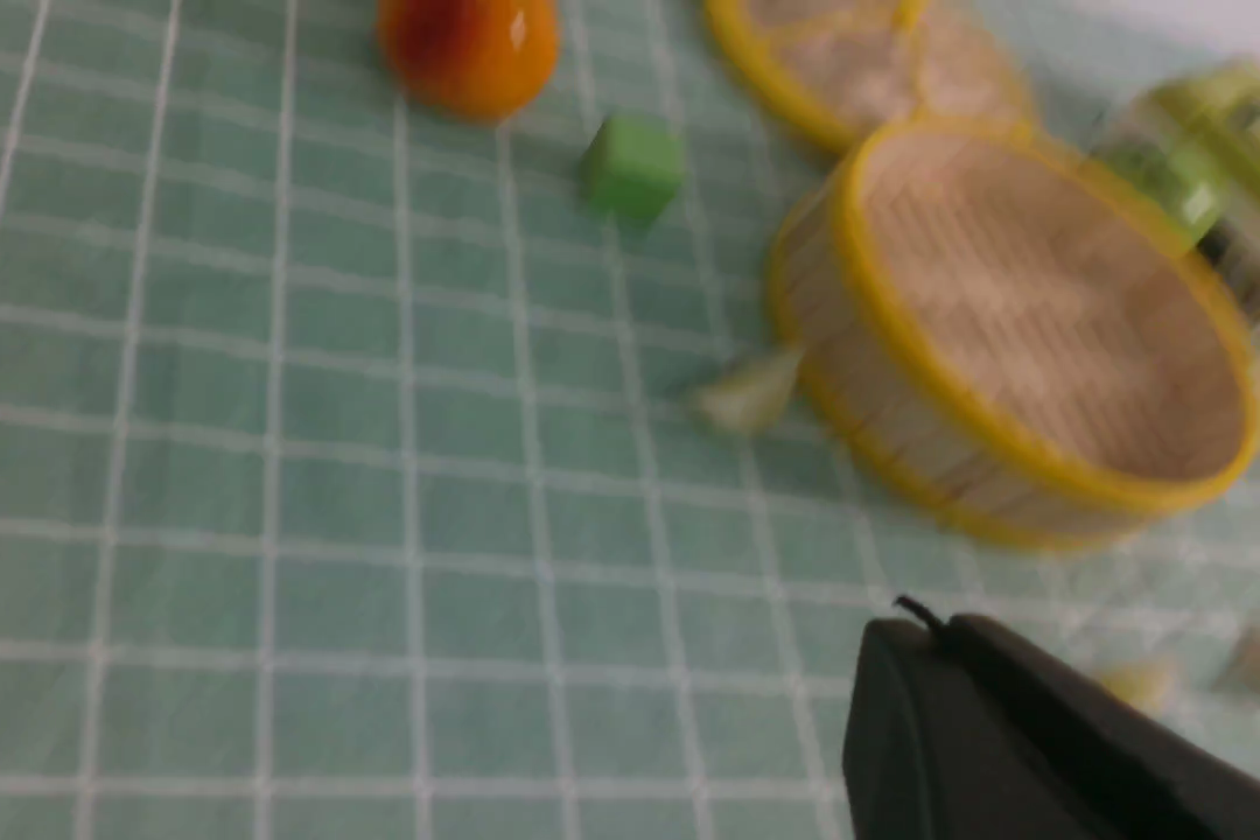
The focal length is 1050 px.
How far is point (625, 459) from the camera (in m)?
0.429
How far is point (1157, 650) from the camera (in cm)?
48.4
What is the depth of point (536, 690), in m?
0.364
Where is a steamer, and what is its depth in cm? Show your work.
Pixel: (887, 386)
Opposite edges: (822, 185), (1214, 499)
Apparent span = √((1214 - 822)² + (499 - 185)²) = 502 px
Physical span ≈ 21.4 cm
Depth = focal length × physical span / apparent span = 1050 × 21.4 / 502 = 44.8 cm
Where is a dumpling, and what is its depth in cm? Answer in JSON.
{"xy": [746, 392], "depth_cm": 45.4}
